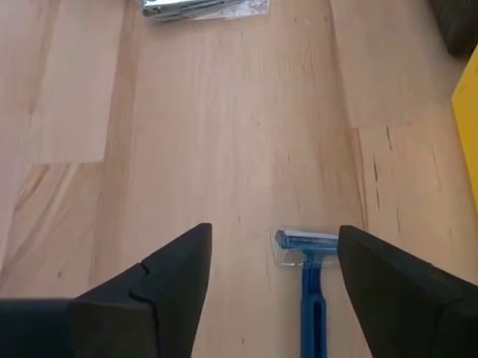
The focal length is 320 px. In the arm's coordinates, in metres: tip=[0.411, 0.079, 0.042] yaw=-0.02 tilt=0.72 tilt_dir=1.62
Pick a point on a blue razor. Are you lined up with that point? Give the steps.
Blue razor: at (309, 273)
Going straight down, the gripper lands at: (279, 256)
Error right in the image: about 0.014 m
Error up in the image: about -0.008 m
Image right, in the arm's axes = (cos(yaw), sin(yaw)) = (cos(-0.02), sin(-0.02)) = (1.000, -0.020)
Image up, in the arm's axes = (-sin(yaw), cos(yaw)) = (0.020, 1.000)
Move = error right * image right + error up * image up = 0.014 * (1.000, -0.020) + (-0.008) * (0.020, 1.000) = (0.014, -0.008) m
New position = tip + move = (0.411, 0.079) + (0.014, -0.008) = (0.425, 0.071) m
Distance to move = sqrt(0.014^2 + (-0.008)^2) = 0.016 m
Lined up (within 0.02 m)? 0.016 < 0.02, so yes
